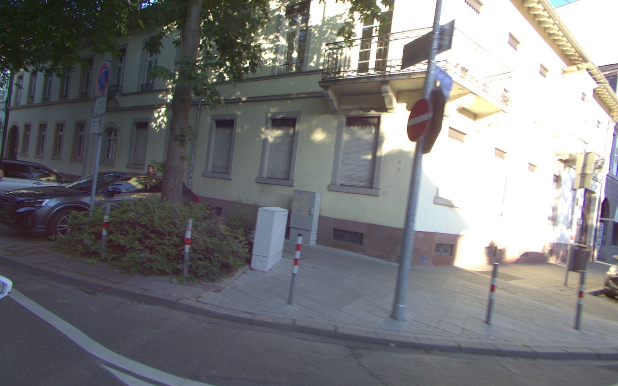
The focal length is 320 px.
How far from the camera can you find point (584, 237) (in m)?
17.5

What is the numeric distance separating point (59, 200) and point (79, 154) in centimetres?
1447

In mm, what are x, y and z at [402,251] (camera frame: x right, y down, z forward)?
(2281, 1183, 7900)

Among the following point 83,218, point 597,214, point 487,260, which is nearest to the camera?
point 83,218

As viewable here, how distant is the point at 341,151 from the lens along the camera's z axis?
8.98 meters

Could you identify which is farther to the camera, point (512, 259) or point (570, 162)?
point (570, 162)

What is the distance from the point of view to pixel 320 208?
922cm

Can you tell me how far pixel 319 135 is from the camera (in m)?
9.37

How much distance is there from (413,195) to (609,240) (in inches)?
798

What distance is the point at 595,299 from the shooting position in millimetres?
7518

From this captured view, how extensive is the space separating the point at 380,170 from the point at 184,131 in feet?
15.9

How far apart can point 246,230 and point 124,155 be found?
11.7 m

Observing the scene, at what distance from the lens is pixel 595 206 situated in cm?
1757

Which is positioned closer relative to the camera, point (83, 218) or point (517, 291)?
point (83, 218)

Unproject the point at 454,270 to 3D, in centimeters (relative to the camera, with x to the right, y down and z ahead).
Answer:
(385, 177, 847)

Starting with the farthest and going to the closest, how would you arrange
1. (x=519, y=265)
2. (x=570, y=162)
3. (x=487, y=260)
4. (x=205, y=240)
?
(x=570, y=162) > (x=519, y=265) > (x=487, y=260) > (x=205, y=240)

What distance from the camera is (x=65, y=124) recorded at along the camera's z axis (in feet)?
60.9

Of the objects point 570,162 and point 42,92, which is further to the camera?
point 42,92

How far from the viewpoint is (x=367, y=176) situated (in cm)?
876

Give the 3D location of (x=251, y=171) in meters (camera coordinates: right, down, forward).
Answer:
(-1.99, -0.97, 10.72)

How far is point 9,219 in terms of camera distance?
5990 millimetres

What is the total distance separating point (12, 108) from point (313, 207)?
2695cm

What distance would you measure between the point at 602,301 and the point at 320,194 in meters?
7.24
